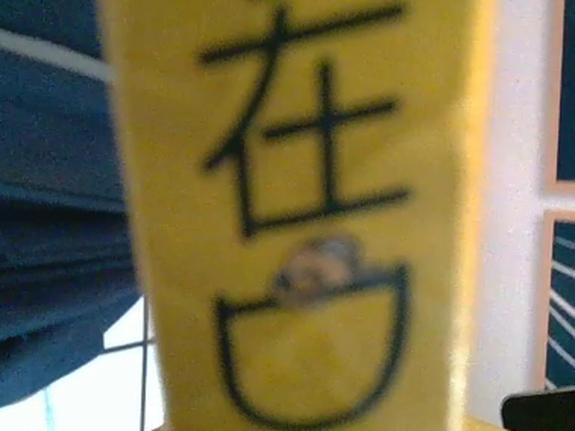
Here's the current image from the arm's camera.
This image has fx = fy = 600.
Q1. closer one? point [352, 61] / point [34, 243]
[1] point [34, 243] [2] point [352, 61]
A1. [2] point [352, 61]

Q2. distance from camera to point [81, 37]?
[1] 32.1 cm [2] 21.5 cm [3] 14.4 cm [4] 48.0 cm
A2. [2] 21.5 cm

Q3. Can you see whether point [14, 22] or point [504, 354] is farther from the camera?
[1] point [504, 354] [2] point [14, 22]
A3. [1] point [504, 354]

